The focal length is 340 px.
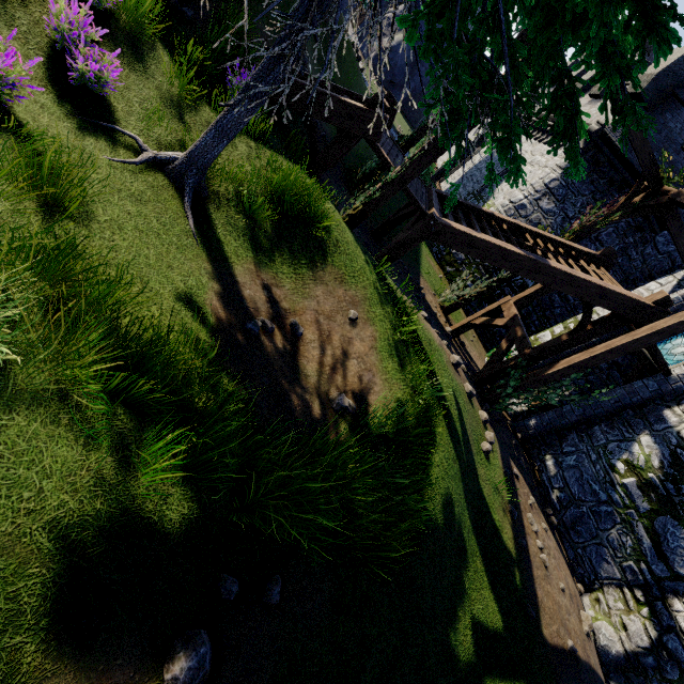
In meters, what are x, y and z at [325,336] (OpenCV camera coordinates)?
(-0.27, -0.09, 5.48)

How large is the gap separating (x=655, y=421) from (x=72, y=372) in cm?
1295

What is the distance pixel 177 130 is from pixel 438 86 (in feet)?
16.5

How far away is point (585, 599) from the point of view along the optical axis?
9375mm

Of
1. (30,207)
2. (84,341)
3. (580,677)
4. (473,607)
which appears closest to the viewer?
(84,341)

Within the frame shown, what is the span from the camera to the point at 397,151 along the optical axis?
9.62m

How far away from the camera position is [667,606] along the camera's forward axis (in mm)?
8516

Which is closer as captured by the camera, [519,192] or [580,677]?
[580,677]

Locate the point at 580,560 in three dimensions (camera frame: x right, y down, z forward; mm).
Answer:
(6744, 6171, 9656)

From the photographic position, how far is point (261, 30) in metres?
8.09

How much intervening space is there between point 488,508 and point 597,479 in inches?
200

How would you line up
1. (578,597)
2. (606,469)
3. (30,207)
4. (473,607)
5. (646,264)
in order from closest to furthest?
1. (30,207)
2. (473,607)
3. (578,597)
4. (606,469)
5. (646,264)

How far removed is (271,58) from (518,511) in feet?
30.5

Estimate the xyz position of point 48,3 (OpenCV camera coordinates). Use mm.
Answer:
(-3666, -4227, 4273)

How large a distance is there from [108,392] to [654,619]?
507 inches

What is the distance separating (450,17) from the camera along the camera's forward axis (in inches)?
61.9

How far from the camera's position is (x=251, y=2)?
789 centimetres

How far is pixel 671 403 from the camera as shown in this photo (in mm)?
9555

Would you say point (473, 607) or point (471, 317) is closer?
point (473, 607)

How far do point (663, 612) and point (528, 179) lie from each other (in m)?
17.1

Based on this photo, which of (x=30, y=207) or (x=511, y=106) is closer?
(x=511, y=106)

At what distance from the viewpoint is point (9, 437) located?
2.09m

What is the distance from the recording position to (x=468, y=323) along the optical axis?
43.1 ft
